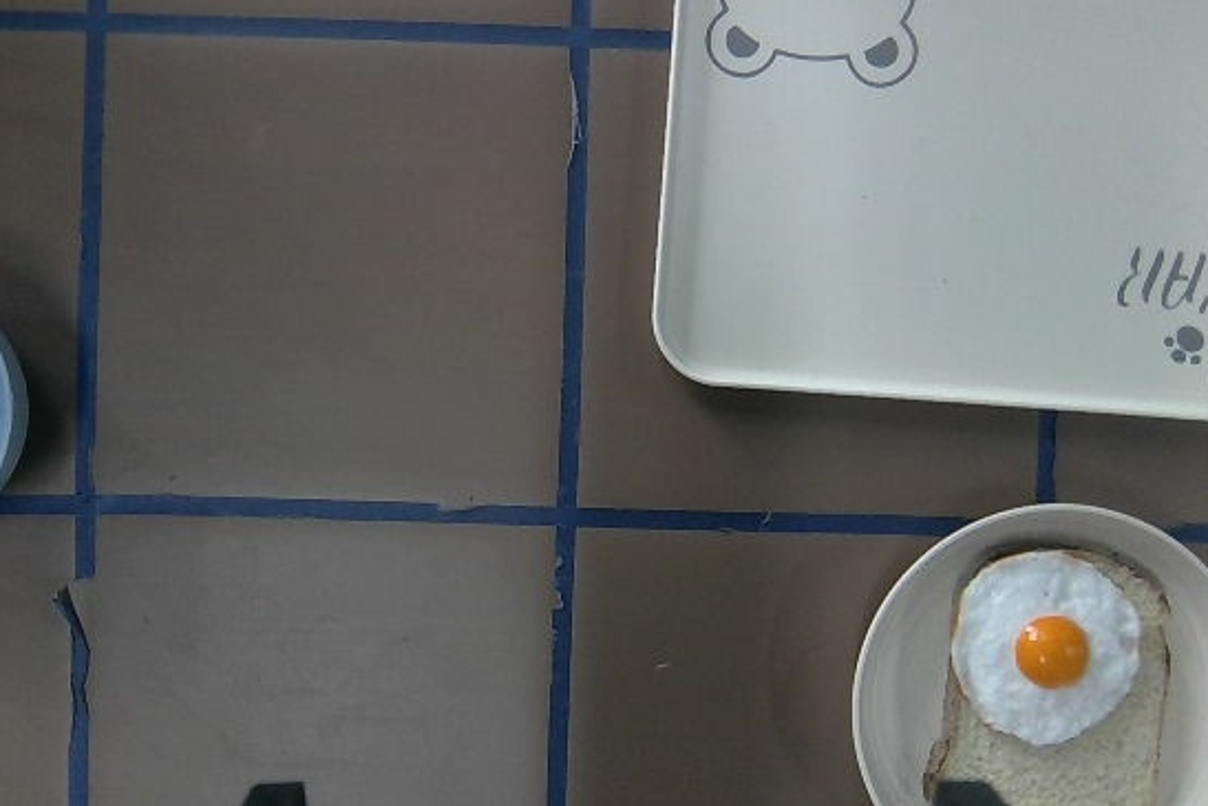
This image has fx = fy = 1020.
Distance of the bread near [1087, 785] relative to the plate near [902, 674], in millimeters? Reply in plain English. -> The distance from the plate near [902, 674] to the bread near [1087, 785] is 102 millimeters.
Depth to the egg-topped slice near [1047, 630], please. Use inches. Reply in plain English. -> The camera sees the egg-topped slice near [1047, 630] at a depth of 19.0 inches.
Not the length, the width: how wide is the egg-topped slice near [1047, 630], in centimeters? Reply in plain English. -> The real width of the egg-topped slice near [1047, 630] is roughly 8.9 centimeters.
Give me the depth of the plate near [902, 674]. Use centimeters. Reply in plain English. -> The plate near [902, 674] has a depth from the camera of 50.8 centimeters.
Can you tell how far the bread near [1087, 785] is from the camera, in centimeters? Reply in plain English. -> The depth of the bread near [1087, 785] is 49.8 centimeters.
